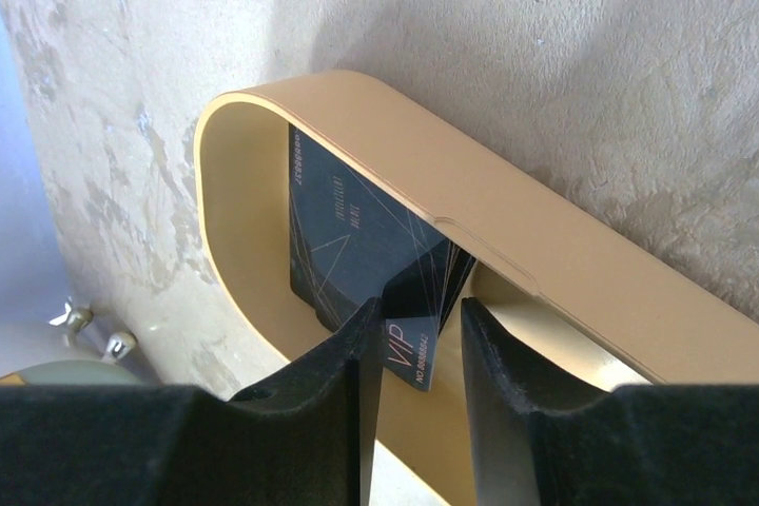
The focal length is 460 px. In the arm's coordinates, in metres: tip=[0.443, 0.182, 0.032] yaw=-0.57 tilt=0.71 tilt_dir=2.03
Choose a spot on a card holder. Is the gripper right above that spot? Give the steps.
Card holder: at (598, 306)
Going straight down, the gripper lands at: (423, 307)
Offset right in the image: about 0.056 m
Offset up in the image: about 0.036 m
Image right, in the arm's axes = (cos(yaw), sin(yaw)) = (cos(-0.57), sin(-0.57)) = (0.842, -0.540)
Image up, in the arm's axes = (-sin(yaw), cos(yaw)) = (0.540, 0.842)
Move = offset right * image right + offset up * image up = 0.056 * (0.842, -0.540) + 0.036 * (0.540, 0.842) = (0.067, 0.000) m
Target = tip + move = (0.443, 0.182) + (0.067, 0.000) = (0.510, 0.182) m
Distance to move = sqrt(0.067^2 + 0.000^2) = 0.067 m
Lined up (within 0.02 m)? 0.067 >= 0.02, so no
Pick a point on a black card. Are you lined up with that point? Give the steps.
Black card: at (368, 252)
Going straight down, the gripper lands at: (423, 307)
Offset right in the image: about -0.016 m
Offset up in the image: about 0.019 m
Image right, in the arm's axes = (cos(yaw), sin(yaw)) = (cos(-0.57), sin(-0.57)) = (0.842, -0.540)
Image up, in the arm's axes = (-sin(yaw), cos(yaw)) = (0.540, 0.842)
Move = offset right * image right + offset up * image up = -0.016 * (0.842, -0.540) + 0.019 * (0.540, 0.842) = (-0.003, 0.025) m
Target = tip + move = (0.443, 0.182) + (-0.003, 0.025) = (0.440, 0.207) m
Distance to move = sqrt((-0.003)^2 + 0.025^2) = 0.025 m
Lined up (within 0.02 m)? 0.025 >= 0.02, so no
